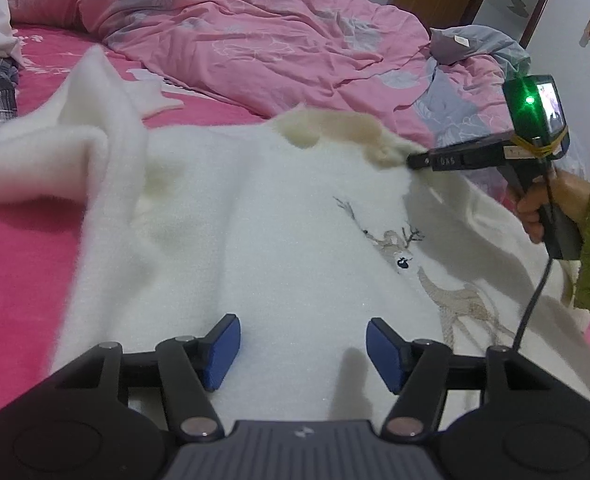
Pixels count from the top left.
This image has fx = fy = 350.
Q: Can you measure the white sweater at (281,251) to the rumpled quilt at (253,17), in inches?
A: 22.0 inches
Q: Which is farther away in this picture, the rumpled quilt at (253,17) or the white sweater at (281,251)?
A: the rumpled quilt
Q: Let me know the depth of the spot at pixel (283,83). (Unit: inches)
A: 18.6 inches
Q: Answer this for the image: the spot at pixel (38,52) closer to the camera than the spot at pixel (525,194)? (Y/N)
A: N
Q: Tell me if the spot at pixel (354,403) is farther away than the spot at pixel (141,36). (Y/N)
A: N
